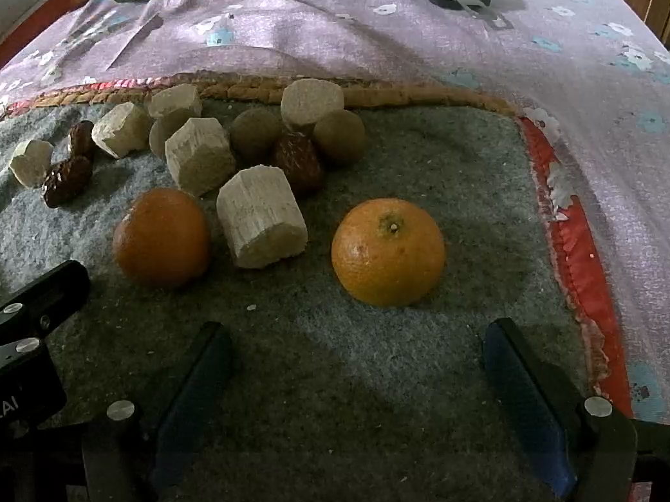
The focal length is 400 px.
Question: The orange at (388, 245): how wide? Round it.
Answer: About 3 cm.

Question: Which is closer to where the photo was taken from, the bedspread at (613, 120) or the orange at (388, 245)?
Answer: The orange.

